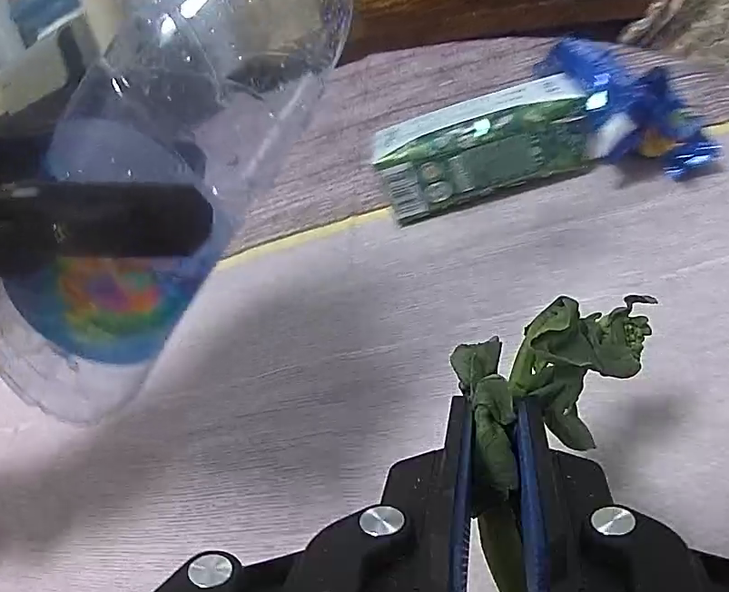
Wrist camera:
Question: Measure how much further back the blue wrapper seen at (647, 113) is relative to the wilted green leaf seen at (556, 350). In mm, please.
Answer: 115mm

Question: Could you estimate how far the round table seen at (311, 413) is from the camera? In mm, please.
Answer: 239mm

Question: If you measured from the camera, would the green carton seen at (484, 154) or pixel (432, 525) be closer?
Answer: Pixel (432, 525)

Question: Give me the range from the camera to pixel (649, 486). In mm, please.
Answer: 154mm

